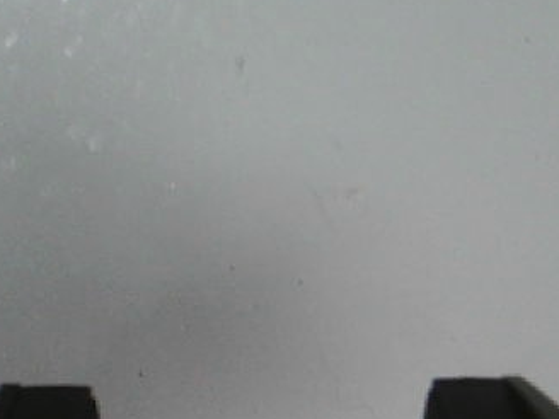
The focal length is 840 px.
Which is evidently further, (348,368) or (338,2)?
(338,2)

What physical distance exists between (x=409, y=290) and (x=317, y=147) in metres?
0.06

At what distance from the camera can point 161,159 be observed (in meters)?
0.30

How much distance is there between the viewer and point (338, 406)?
0.29m

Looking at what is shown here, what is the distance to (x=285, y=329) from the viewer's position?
0.966 ft

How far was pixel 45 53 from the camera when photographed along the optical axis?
30.8 cm

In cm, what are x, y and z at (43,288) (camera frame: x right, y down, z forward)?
(-8.3, 2.8, 29.1)

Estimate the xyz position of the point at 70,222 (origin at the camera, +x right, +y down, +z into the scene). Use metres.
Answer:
(-0.074, 0.005, 0.296)

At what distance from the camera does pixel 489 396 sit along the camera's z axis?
108mm

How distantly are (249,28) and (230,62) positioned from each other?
0.01m

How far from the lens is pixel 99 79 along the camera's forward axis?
1.010ft

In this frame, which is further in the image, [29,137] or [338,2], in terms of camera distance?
[338,2]

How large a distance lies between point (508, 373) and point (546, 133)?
90 mm

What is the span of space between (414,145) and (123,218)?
0.361ft

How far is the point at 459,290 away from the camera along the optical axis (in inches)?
11.89

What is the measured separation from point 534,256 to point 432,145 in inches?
2.12

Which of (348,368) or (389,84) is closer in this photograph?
(348,368)

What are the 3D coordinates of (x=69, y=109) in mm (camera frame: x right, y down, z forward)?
(-77, -36, 305)

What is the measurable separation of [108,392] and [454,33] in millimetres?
184

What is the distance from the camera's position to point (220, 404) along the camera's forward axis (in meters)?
0.29

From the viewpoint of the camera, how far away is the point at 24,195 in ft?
0.97
